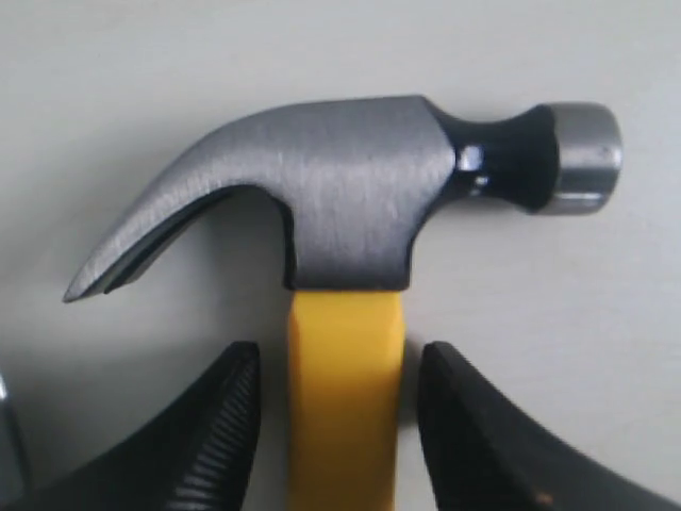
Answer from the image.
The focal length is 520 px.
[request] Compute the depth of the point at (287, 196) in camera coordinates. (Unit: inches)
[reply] 3.9 inches
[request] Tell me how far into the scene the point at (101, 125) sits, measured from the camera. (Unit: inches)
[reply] 5.1 inches
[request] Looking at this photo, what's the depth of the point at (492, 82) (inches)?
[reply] 5.1 inches
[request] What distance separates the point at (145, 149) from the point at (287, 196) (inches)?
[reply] 2.0 inches
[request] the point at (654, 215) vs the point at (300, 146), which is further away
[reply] the point at (654, 215)
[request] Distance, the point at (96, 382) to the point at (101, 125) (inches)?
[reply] 2.5 inches
